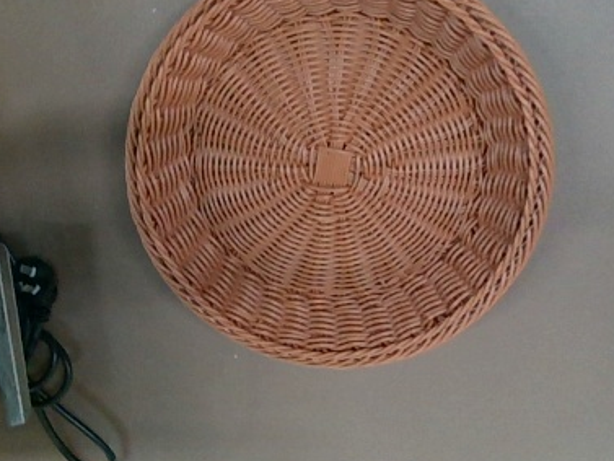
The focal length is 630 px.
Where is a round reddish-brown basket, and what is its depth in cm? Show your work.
Pixel: (342, 162)
Edges: (127, 158), (552, 158)
Apparent size = 552 - 127 = 425 px
True size ≈ 28.8 cm
Distance from the camera = focal length · true size / apparent size = 630 · 28.8 / 425 = 42.7 cm
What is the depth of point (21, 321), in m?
0.52
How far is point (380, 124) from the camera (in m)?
0.46
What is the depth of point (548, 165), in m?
0.41
